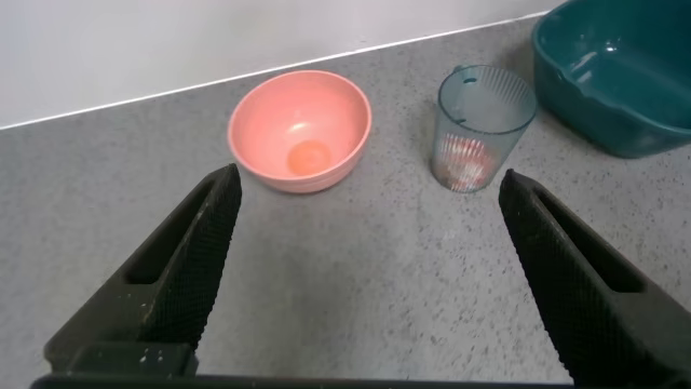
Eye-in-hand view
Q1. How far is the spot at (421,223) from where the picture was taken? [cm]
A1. The spot at (421,223) sits about 36.6 cm away.

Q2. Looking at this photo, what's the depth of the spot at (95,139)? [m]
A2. Maybe 0.477 m.

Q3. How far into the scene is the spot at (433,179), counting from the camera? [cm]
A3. Approximately 39.2 cm.

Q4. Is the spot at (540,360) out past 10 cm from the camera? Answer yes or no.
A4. yes

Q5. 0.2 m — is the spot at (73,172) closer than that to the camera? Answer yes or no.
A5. no

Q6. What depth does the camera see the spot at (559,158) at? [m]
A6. About 0.388 m from the camera.

